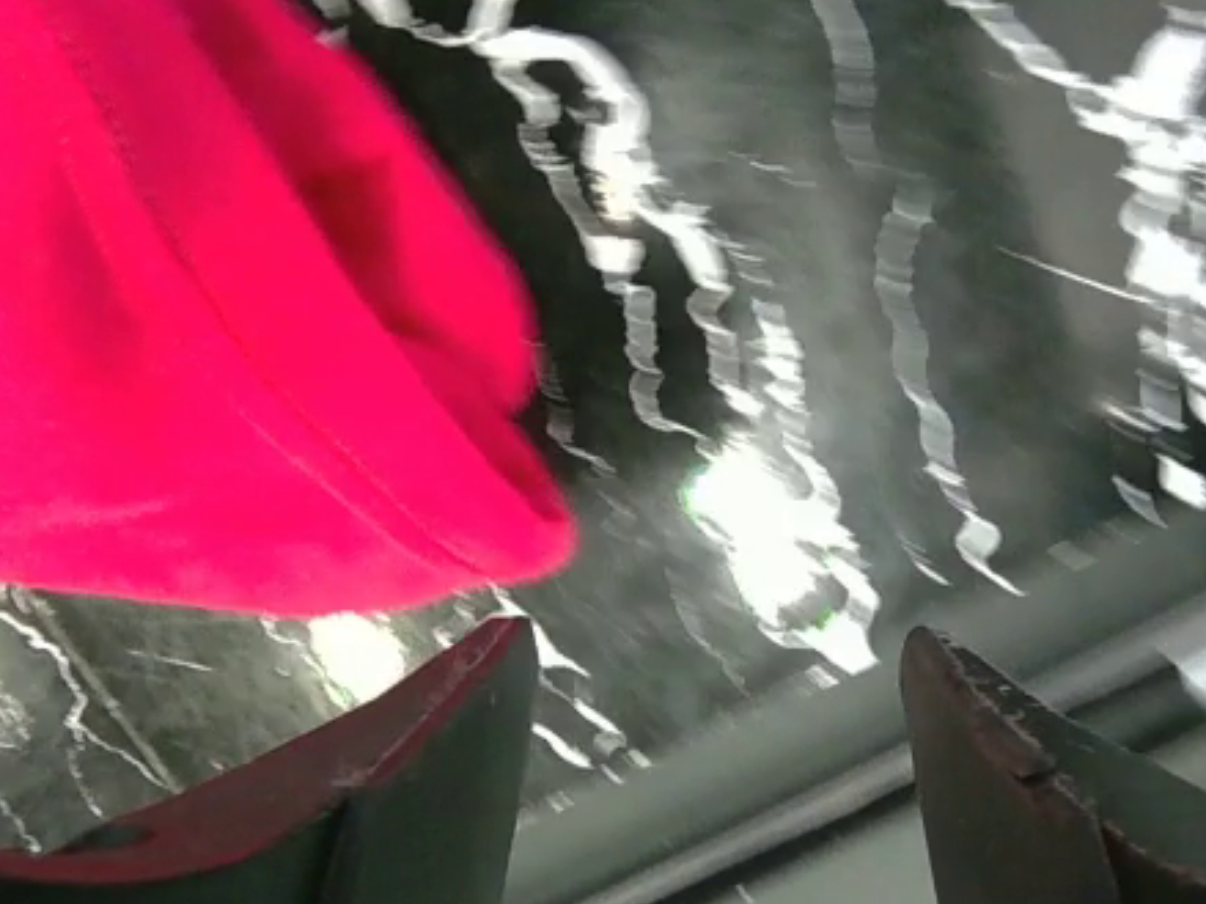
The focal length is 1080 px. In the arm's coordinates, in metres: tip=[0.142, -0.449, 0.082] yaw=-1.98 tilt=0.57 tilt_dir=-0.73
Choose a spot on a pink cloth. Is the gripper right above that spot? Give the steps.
Pink cloth: at (193, 339)
Spot straight below the gripper: (651, 500)
Gap right in the image ≈ -0.072 m
Gap up in the image ≈ 0.041 m
Image right, in the arm's axes = (cos(yaw), sin(yaw)) = (cos(-1.98), sin(-1.98)) = (-0.398, -0.917)
Image up, in the arm's axes = (-sin(yaw), cos(yaw)) = (0.917, -0.398)
Move = gap right · image right + gap up · image up = -0.072 · (-0.398, -0.917) + 0.041 · (0.917, -0.398) = (0.066, 0.050) m
Target = tip + move = (0.142, -0.449) + (0.066, 0.050) = (0.208, -0.399) m
Length of the move = √(0.066² + 0.050²) = 0.083 m
Lined up (within 0.02 m)? 0.083 ≥ 0.02, so no
